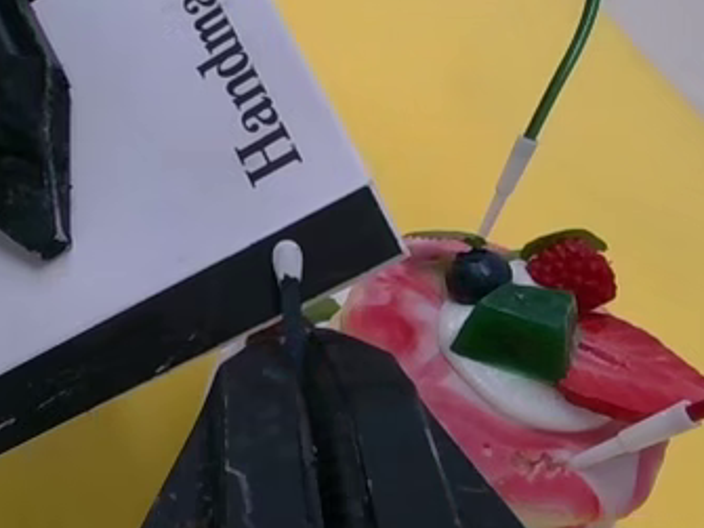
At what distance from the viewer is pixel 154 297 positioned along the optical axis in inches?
4.53

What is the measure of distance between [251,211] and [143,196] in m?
0.017

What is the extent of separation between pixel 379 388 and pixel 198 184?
53 mm

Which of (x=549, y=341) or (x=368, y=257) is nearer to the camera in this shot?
(x=368, y=257)

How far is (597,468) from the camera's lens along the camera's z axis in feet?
0.593

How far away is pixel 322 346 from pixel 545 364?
9.6 centimetres

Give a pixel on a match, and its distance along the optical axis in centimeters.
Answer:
(288, 287), 10.7 centimeters

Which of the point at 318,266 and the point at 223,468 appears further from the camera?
the point at 318,266

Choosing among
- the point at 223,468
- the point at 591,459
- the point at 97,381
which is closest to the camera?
the point at 223,468

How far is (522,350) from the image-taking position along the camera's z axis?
180 mm

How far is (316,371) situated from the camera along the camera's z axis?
0.288ft

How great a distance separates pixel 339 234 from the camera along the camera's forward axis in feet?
0.375

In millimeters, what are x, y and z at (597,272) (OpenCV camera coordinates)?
(54, 2, 192)

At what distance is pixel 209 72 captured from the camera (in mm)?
127

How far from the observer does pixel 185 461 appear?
73 millimetres

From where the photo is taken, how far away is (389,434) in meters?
0.074

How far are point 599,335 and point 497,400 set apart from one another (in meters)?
0.030

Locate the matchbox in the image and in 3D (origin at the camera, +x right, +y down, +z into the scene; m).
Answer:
(108, 272), at (-0.036, 0.001, 0.117)

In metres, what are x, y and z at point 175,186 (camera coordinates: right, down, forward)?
(-0.027, -0.012, 0.121)
